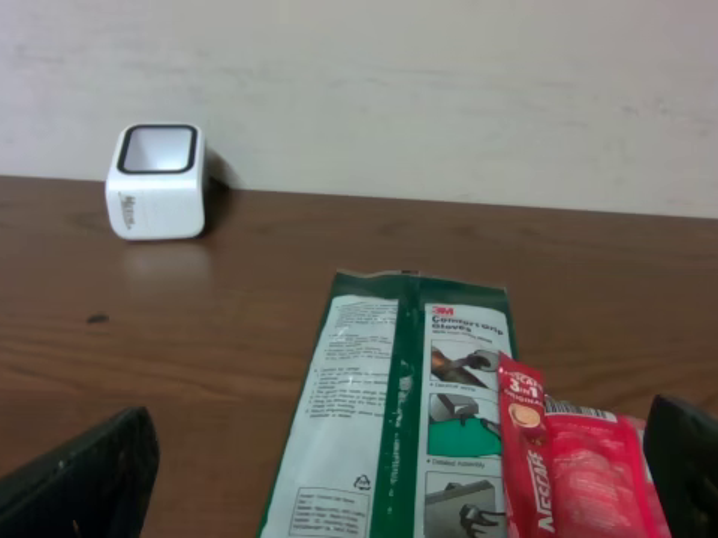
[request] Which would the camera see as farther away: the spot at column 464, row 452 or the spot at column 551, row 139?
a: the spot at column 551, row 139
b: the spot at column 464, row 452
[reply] a
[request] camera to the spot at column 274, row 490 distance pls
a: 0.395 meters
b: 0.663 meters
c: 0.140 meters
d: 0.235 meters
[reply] d
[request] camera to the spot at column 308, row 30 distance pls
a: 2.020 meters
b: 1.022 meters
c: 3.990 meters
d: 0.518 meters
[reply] d
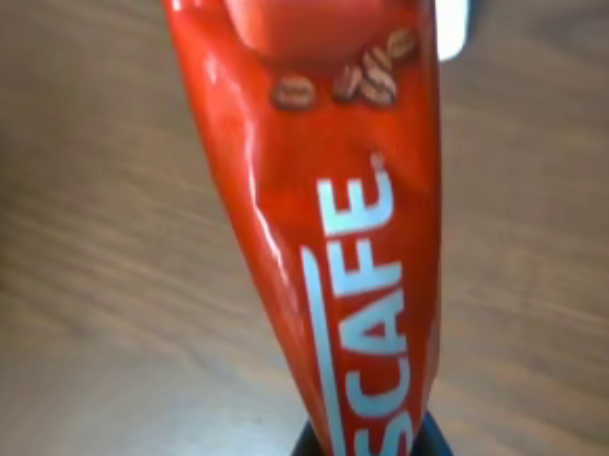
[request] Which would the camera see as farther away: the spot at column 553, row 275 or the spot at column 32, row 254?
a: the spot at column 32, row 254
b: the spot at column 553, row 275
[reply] a
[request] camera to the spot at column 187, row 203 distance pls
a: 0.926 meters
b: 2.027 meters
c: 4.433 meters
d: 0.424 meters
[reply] d
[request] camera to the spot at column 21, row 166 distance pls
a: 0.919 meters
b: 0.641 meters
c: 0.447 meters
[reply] c
